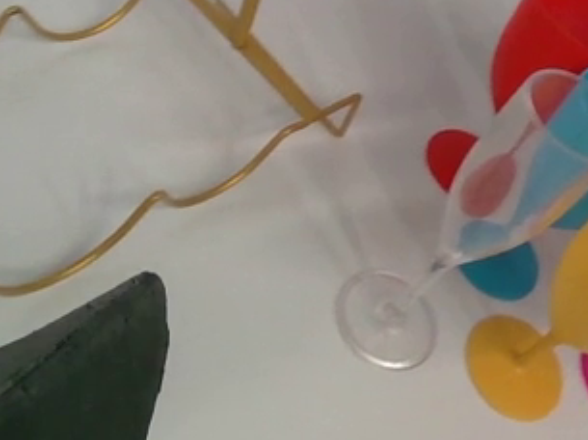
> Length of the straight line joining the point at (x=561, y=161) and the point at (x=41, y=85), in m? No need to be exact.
0.33 metres
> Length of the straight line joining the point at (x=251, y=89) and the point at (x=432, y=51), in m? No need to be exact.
0.19 metres
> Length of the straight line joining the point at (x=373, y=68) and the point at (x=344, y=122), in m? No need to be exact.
0.07 metres
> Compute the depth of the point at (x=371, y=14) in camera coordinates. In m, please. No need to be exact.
0.64 metres
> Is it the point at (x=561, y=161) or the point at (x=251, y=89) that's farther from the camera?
the point at (x=251, y=89)
